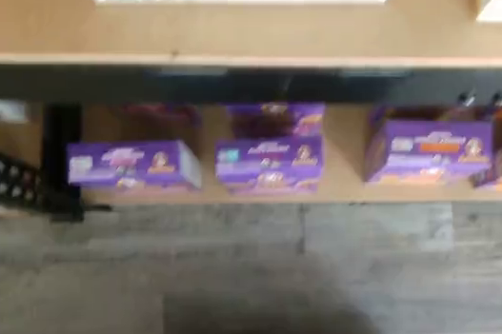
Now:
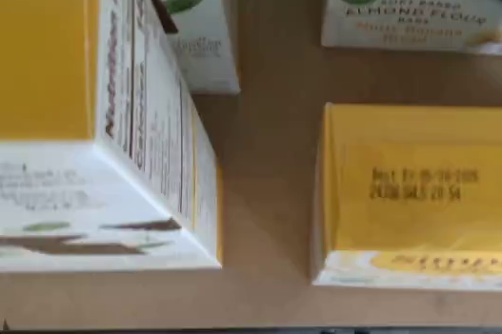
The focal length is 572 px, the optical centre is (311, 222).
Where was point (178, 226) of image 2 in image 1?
out of view
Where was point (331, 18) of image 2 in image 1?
out of view
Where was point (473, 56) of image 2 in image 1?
out of view
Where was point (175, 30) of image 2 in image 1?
out of view
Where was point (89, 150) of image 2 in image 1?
out of view
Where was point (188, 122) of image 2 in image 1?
out of view
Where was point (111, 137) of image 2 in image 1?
out of view
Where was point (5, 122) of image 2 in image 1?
out of view
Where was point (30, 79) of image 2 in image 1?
out of view
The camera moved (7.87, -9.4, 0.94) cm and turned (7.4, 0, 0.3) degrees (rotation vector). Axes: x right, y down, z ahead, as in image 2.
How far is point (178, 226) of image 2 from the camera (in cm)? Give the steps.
Same point in image 1: out of view, so can't triangulate
Depth by eye ≈ 17.8 cm
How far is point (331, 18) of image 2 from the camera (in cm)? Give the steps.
Same point in image 1: out of view, so can't triangulate
Depth by eye ≈ 28.6 cm
